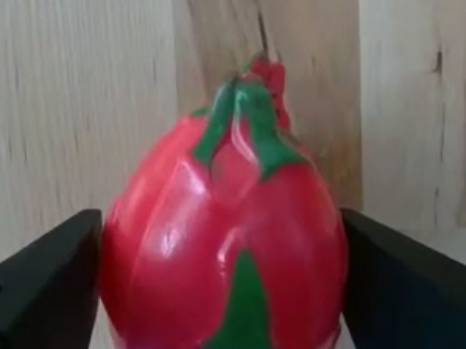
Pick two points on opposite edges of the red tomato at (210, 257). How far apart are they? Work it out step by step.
Actual size ≈ 4.3 cm
Edge pixels: (102, 294), (339, 215)
Apparent size = √((339 - 102)² + (294 - 215)²) = 250 px
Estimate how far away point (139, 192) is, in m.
0.087
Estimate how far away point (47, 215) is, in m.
0.116
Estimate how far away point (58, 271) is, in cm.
7.5
